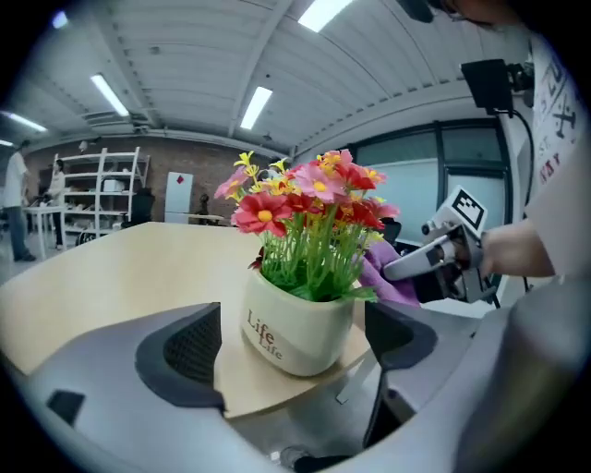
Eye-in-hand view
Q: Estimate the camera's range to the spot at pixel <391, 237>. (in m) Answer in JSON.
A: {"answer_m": 1.360}
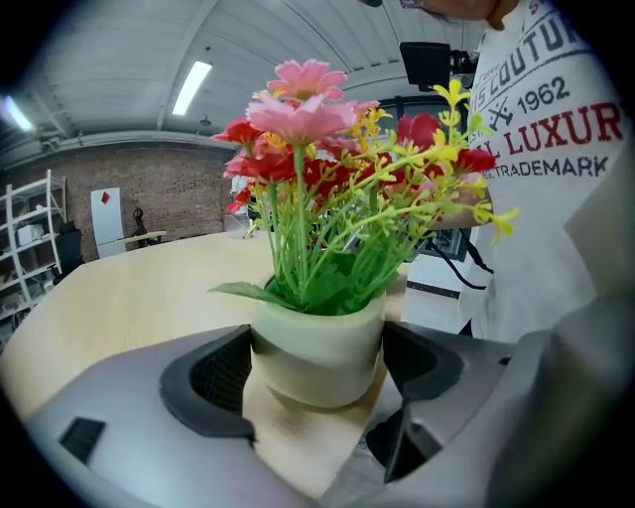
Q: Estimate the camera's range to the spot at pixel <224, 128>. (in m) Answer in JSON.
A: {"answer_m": 2.588}
